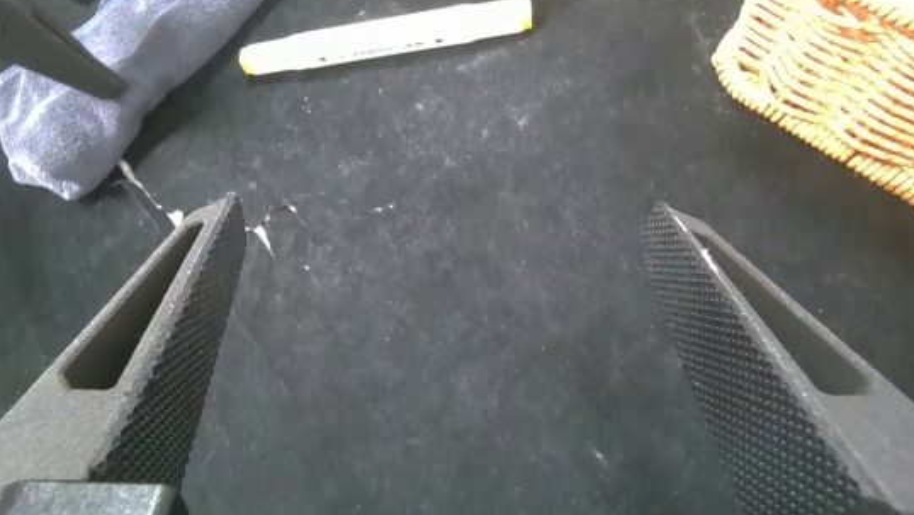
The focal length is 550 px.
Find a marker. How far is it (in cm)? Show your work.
Location: (452, 26)
Endpoints: (240, 62), (531, 12)
Size in the image = √((531 - 240)² + (62 - 12)²) = 295 px
Actual size ≈ 15.4 cm
Depth = focal length · actual size / size in the image = 550 · 15.4 / 295 = 28.7 cm
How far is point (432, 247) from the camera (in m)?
0.236
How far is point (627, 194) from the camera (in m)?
0.224
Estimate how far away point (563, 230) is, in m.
0.225
